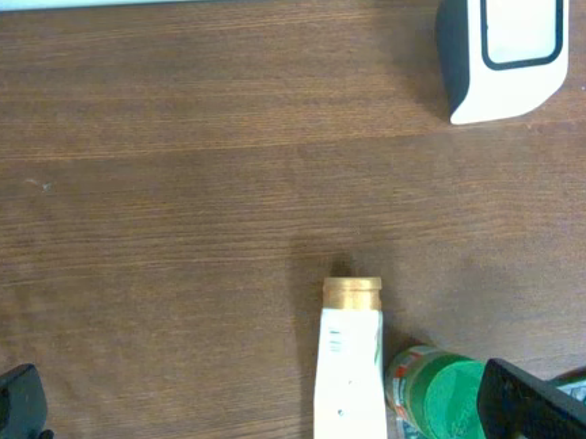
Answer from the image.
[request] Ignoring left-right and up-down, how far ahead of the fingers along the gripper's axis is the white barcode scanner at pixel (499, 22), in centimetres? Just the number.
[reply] 32.6
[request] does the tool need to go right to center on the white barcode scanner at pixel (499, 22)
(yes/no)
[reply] Yes
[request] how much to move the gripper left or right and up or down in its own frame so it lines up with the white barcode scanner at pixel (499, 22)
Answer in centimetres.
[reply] right: 19.2; up: 6.9
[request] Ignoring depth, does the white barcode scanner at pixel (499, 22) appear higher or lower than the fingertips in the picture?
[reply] Higher
